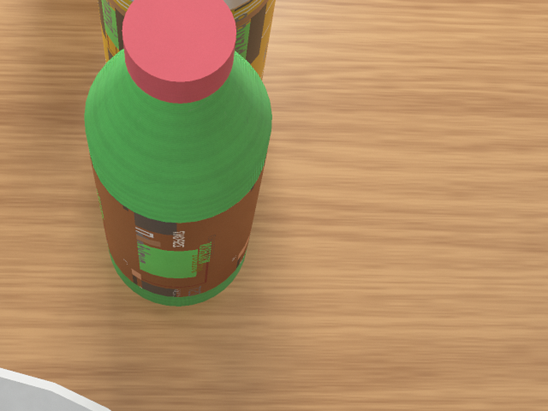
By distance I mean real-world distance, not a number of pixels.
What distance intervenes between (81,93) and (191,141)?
0.175 m

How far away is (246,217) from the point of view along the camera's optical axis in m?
0.369

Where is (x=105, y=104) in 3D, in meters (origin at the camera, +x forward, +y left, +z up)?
(0.311, 0.049, 0.030)

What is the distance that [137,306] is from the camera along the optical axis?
17.05 inches

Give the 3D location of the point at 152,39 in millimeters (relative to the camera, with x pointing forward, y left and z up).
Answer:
(278, 32, 43)

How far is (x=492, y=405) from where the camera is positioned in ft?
1.417

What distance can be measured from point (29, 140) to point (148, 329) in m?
0.098

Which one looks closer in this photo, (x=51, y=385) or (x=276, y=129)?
(x=51, y=385)

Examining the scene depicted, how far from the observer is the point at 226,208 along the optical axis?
0.337 meters

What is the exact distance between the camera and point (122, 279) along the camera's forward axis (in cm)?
43.3

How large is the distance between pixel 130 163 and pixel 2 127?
162 millimetres

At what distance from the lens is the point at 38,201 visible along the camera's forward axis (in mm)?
445

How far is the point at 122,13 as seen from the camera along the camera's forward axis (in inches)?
14.16

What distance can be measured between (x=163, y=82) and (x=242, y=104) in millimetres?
39

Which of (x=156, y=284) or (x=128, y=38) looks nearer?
(x=128, y=38)

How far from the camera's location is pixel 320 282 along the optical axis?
0.443 metres

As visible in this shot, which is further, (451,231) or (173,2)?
(451,231)

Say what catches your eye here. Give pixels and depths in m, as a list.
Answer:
- bottle (178, 150): 0.304 m
